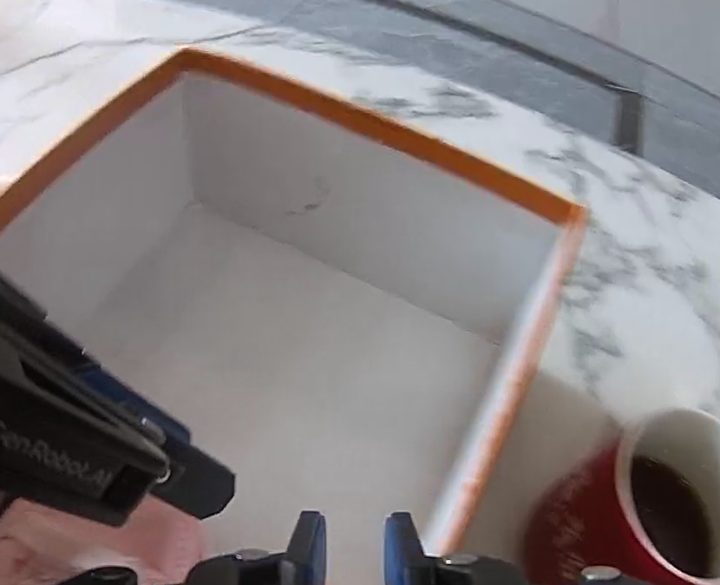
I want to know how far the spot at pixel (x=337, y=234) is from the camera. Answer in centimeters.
35.3
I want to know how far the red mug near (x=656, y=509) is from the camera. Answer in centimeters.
24.5
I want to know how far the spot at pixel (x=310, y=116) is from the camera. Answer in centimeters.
30.6
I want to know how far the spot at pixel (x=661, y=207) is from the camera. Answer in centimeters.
46.5
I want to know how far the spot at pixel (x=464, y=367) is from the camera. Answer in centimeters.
34.5
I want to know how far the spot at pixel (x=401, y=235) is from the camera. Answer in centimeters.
33.1
